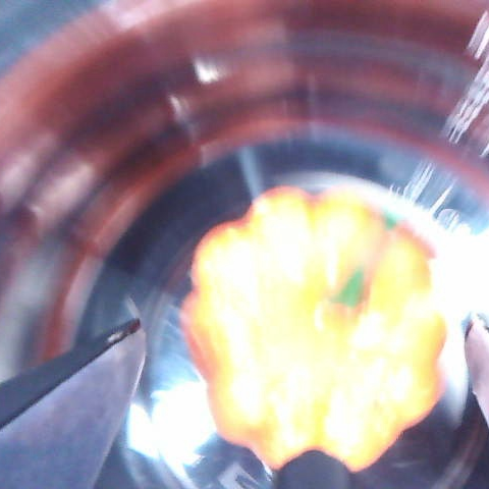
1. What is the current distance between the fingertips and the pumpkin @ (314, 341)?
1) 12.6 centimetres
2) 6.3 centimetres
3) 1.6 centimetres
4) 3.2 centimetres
3) 1.6 centimetres
